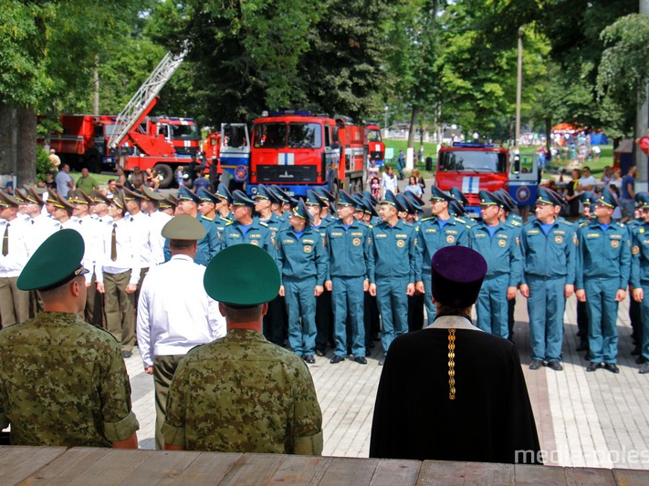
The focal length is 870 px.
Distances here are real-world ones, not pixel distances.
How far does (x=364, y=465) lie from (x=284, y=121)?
25.3m

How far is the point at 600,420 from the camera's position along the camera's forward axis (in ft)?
27.2

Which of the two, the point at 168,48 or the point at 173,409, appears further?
the point at 168,48

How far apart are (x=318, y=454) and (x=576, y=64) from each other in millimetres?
24307

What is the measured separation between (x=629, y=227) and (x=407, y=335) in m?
7.48

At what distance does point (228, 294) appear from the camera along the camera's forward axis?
3662 mm

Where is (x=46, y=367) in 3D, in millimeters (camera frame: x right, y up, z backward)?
(-1190, -535, -3736)

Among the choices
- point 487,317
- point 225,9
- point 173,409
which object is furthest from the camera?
point 225,9

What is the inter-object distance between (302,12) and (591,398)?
2114 centimetres

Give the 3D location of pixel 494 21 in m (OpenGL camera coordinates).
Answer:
(5.69, 7.43, -29.30)

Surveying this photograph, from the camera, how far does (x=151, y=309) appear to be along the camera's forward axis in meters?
5.86

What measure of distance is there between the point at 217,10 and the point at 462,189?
9046 mm

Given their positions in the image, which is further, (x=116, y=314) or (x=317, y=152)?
(x=317, y=152)

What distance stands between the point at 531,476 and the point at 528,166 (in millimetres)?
27853

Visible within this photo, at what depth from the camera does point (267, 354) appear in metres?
3.56

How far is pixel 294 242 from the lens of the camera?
10.9 meters

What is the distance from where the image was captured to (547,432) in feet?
26.1

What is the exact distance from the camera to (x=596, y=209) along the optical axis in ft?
34.2

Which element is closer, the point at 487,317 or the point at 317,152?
the point at 487,317

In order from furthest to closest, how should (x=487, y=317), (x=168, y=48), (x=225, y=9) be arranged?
(x=168, y=48) > (x=225, y=9) > (x=487, y=317)

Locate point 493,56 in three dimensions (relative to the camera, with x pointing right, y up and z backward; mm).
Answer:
(6019, 6638, -31159)

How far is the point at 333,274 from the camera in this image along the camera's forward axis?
434 inches

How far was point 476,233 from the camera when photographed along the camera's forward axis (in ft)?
34.4
